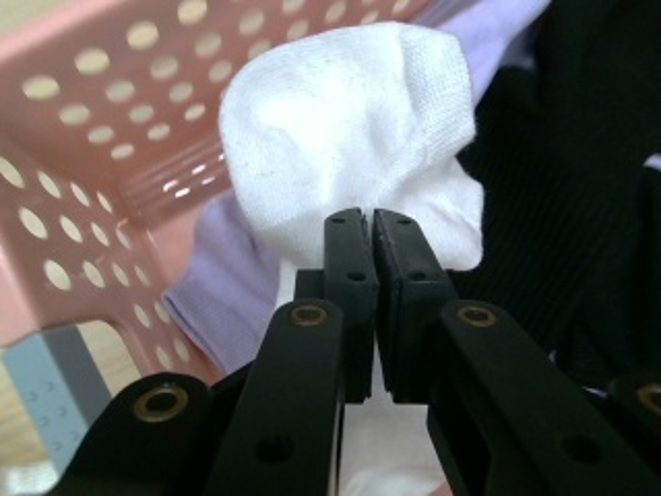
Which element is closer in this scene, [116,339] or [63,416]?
[63,416]

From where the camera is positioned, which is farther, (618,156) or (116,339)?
(116,339)

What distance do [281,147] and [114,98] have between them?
5.6cm

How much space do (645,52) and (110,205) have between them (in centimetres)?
21.9

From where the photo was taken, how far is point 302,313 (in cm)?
7.7

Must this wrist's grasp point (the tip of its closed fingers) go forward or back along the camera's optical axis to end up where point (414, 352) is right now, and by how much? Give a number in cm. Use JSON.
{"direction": "back", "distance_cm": 2.9}

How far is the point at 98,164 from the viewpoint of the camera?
161 mm

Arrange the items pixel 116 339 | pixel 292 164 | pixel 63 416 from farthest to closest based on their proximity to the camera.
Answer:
1. pixel 116 339
2. pixel 292 164
3. pixel 63 416

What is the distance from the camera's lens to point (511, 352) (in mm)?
66

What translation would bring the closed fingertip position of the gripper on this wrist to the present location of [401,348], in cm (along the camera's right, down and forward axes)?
(0.2, 1.2, -2.8)

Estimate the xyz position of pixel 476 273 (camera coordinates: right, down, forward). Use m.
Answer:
(0.054, 0.010, 0.166)

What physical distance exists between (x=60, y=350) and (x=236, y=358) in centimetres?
7.5

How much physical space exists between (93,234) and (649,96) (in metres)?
0.210

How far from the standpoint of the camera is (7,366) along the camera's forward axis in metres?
0.097

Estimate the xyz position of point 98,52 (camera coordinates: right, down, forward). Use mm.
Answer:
(-61, -51, 117)

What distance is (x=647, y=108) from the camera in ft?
0.560

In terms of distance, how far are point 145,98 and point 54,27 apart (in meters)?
0.038

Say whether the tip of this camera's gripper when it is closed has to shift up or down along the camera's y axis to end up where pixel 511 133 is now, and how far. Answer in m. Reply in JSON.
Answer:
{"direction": "up", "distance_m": 0.048}

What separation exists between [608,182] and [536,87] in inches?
1.68

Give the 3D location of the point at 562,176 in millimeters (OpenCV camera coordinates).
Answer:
(81, -25, 154)

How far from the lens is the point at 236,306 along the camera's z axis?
173 millimetres

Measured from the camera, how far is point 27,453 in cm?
17.6

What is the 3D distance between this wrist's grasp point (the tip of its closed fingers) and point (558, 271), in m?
0.083

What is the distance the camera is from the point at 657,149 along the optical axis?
17.0 cm

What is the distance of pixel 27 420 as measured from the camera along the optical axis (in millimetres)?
177

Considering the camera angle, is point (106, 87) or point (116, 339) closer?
point (106, 87)

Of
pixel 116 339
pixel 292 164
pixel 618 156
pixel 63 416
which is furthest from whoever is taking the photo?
pixel 116 339
